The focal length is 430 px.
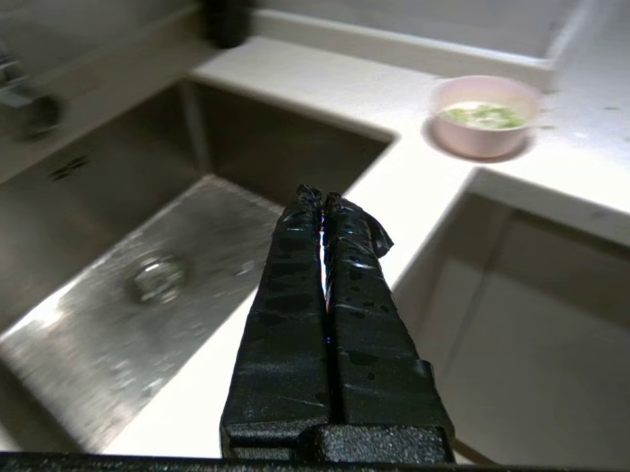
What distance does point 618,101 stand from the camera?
0.582m

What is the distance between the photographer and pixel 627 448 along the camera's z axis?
2.288ft

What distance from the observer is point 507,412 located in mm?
804

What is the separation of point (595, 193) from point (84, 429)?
63.7cm

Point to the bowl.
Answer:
[485,117]

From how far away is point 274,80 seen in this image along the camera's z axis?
0.659 meters

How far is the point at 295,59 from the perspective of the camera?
0.698 meters

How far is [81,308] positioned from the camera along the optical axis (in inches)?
24.41

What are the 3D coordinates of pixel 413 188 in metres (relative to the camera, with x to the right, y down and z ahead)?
(0.105, -0.051, 0.475)

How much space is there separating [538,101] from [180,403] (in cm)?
48.7

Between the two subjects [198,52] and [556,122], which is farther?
[198,52]

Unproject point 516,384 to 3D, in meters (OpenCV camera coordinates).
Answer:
(0.335, 0.250, 0.743)

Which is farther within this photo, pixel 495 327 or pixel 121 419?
pixel 495 327

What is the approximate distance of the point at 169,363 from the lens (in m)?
0.566

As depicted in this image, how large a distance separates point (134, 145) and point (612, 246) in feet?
2.148

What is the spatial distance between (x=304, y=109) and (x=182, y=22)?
1.104ft

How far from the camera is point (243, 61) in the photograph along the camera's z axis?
27.74 inches
